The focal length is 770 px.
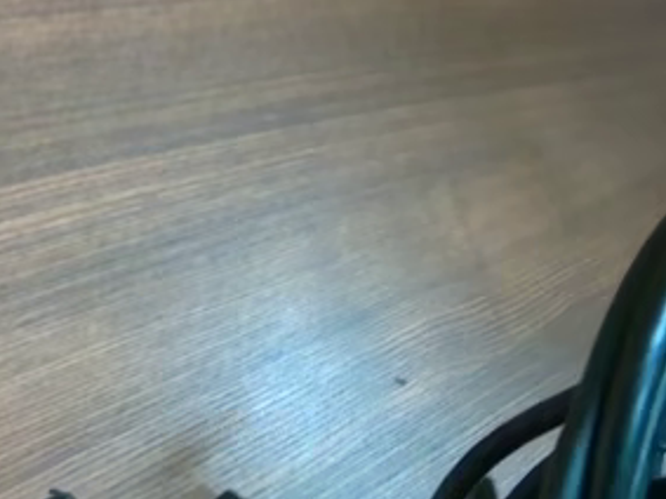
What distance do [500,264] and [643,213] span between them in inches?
6.95

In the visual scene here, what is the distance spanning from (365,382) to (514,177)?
0.18 m

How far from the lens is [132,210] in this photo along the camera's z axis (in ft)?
1.00

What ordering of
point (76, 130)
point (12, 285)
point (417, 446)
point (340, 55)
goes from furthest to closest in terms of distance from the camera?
1. point (340, 55)
2. point (417, 446)
3. point (76, 130)
4. point (12, 285)

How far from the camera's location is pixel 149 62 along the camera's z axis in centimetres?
33.1

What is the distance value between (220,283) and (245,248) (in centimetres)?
2.2

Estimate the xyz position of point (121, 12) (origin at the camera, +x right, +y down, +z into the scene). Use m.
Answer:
(-0.091, -0.102, 0.329)

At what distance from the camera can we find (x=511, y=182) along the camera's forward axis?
1.531ft

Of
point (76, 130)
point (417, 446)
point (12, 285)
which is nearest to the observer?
point (12, 285)

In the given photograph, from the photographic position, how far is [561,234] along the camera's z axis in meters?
0.48

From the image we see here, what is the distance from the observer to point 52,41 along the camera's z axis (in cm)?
30.6

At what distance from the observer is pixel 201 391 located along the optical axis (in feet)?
0.99

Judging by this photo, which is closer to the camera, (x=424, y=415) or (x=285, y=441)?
(x=285, y=441)

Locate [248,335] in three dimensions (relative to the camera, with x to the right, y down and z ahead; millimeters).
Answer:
(-36, 37, 323)

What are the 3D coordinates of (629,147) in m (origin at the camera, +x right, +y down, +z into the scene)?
(0.217, -0.075, 0.565)

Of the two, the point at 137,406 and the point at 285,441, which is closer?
the point at 137,406

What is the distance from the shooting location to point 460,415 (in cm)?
38.6

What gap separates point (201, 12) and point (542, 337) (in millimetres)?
258

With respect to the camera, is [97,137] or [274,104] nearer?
[97,137]

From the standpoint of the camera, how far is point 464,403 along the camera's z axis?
39.1 centimetres

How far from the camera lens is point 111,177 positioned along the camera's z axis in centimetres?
30.5

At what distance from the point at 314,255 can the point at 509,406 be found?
142 millimetres
